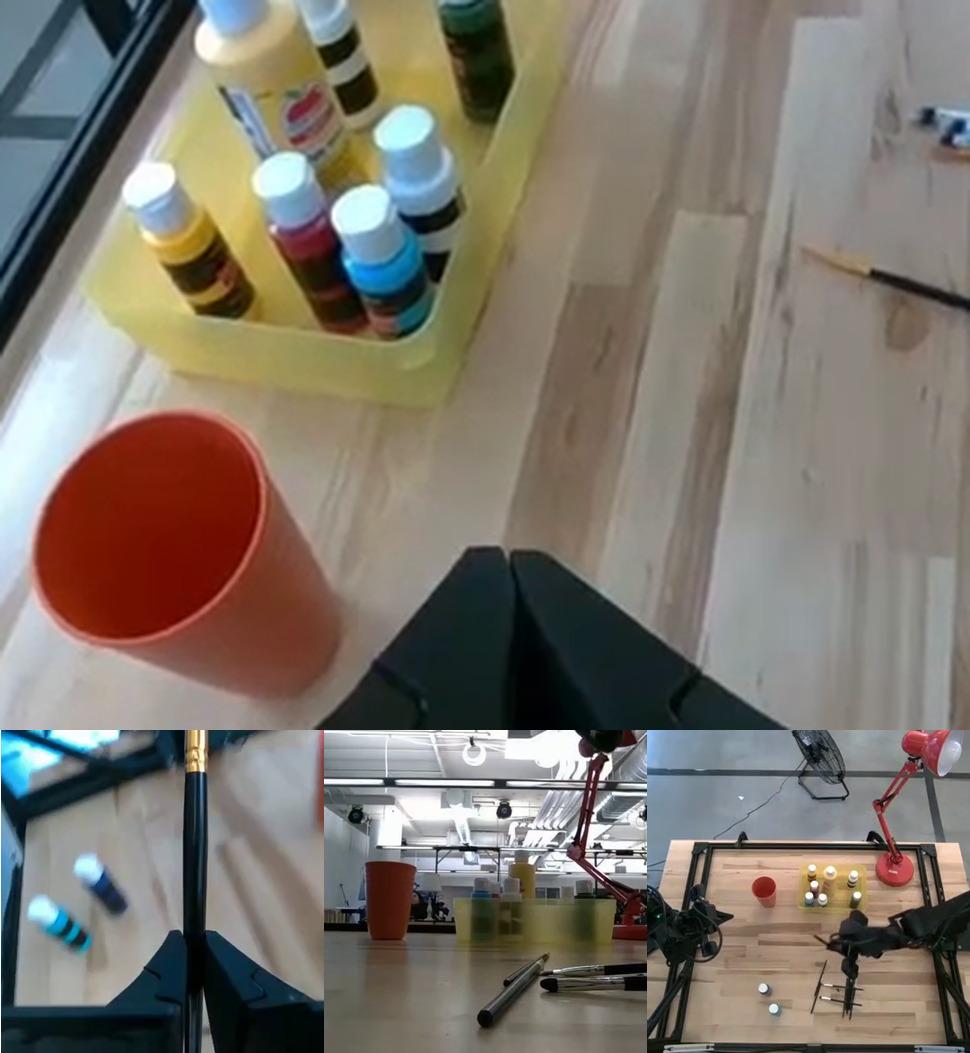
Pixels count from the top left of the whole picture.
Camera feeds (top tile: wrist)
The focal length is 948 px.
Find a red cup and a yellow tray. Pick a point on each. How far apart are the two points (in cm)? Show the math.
Red cup: at (175, 553), depth ≈ 37.3 cm
Yellow tray: at (450, 343), depth ≈ 43.3 cm
Offset across the image ≈ 14.2 cm
Depth offset = 43.3 - 37.3 = 6.0 cm
Total distance = √(offset across the image² + depth offset²) = √(14.2² + 6.0²) = 15.4 cm
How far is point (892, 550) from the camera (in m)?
0.368
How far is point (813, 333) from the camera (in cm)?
42.2
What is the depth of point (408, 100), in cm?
56.8
